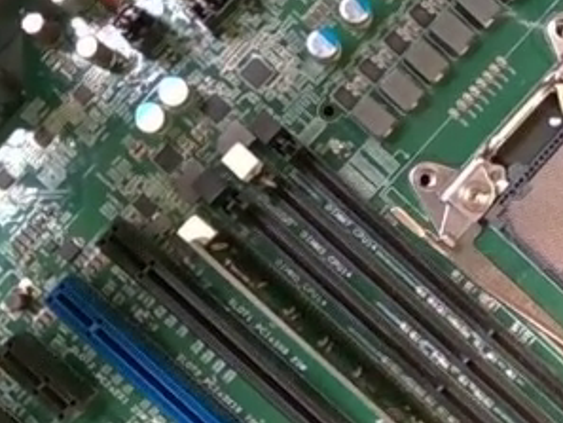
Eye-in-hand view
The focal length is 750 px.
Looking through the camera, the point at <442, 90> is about 203 mm away.
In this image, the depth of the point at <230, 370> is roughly 211 mm.
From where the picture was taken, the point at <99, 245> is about 204 mm away.
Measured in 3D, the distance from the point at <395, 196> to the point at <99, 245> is 80 mm.
